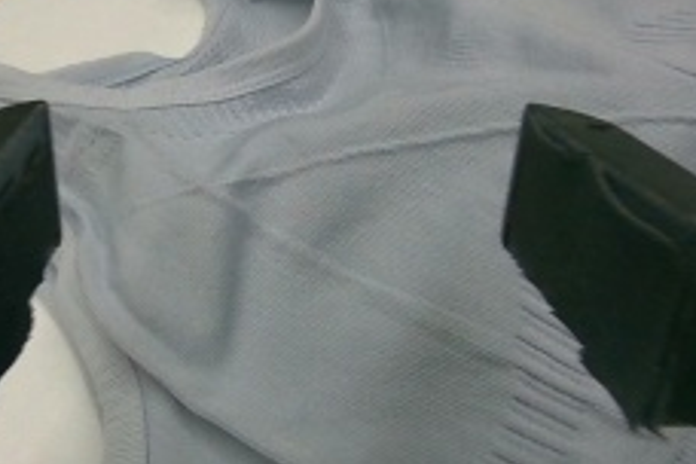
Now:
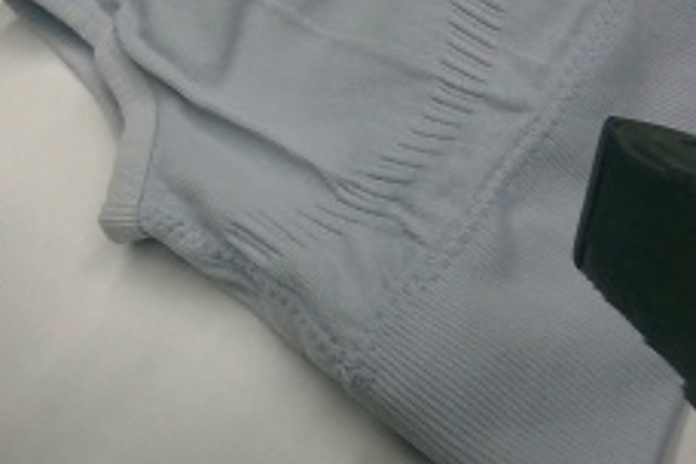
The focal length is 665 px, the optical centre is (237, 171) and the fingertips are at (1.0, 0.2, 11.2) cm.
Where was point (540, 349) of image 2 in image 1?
out of view
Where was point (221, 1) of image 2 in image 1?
[211, 242]
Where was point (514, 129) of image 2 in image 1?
out of view
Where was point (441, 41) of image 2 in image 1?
[512, 304]
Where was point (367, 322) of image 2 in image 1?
out of view
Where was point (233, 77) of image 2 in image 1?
[238, 351]
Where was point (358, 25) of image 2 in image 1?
[396, 269]
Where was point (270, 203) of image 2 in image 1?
out of view
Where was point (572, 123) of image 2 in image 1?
out of view
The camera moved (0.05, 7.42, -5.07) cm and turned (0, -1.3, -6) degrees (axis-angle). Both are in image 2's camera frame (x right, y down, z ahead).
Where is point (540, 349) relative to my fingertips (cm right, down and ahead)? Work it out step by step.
In image 1: out of view, so can't triangulate
Depth ~ 14.4 cm
Right of the camera = (x - centre x) * depth / focal length = (540 - 237) * 14.4 / 665 = 6.6 cm
Down from the camera = (y - centre y) * depth / focal length = (349 - 171) * 14.4 / 665 = 3.9 cm
Offset = (right, down, depth) - fingertips = (6.6, 3.9, 14.4) - (1.0, 0.2, 11.2) = (5.6, 3.7, 3.2) cm
Between the fingers? no
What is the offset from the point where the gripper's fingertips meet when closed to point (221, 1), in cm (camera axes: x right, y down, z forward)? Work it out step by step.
In image 1: (211, 242)
Lens distortion: small
Without the rotation = (211, 242) rotated by (0, 1.3, 6) degrees = (219, 240)
Parallax in y = 240 - 1 = 239 px
Pixels from centre = 240 - 171 = 69 px
Depth = (focal length * move down - pixels from centre * move ahead) / parallax = (665 * 7.42 - 69 * (-5.07)) / 239 = (4934.3 - (-349.83)) / 239 = 5284.13 / 239 = 22.1 cm
Right of the camera = (x - centre x) * depth / focal length = (221 - 237) * 22.1 / 665 = -0.5 cm
Down from the camera = (y - centre y) * depth / focal length = (1 - 171) * 22.1 / 665 = -5.6 cm
Offset = (right, down, depth) - fingertips = (-0.5, -5.6, 22.1) - (1.0, 0.2, 11.2) = (-1.5, -5.8, 10.9) cm
Between the fingers? no
